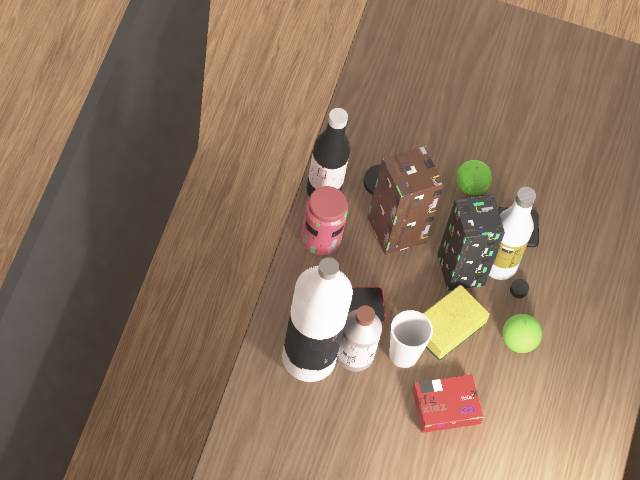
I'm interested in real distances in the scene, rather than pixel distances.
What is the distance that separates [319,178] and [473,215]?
11.23 inches

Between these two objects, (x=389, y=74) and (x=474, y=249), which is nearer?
(x=474, y=249)

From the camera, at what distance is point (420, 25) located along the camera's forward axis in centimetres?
341.5

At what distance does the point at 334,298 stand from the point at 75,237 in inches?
20.74

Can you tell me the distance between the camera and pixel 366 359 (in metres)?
3.028

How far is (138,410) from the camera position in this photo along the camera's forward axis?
3890 millimetres

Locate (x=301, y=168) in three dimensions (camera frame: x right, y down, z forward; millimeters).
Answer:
(-41, -160, 4218)

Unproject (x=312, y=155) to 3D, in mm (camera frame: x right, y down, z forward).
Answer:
(-12, -140, 3129)

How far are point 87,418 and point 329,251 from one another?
93.5cm

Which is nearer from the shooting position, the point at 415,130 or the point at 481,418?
the point at 481,418

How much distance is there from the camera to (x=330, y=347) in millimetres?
2947

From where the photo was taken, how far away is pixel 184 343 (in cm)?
397.6

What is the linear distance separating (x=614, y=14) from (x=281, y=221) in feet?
3.310

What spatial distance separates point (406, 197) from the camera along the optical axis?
301.4 cm

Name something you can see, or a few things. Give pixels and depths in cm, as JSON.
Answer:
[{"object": "cap", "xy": [519, 288], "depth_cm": 315.1}, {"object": "box", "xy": [447, 403], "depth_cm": 301.7}]

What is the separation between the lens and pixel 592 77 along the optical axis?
339.7 centimetres

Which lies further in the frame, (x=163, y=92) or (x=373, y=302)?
(x=163, y=92)

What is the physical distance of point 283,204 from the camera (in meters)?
4.167
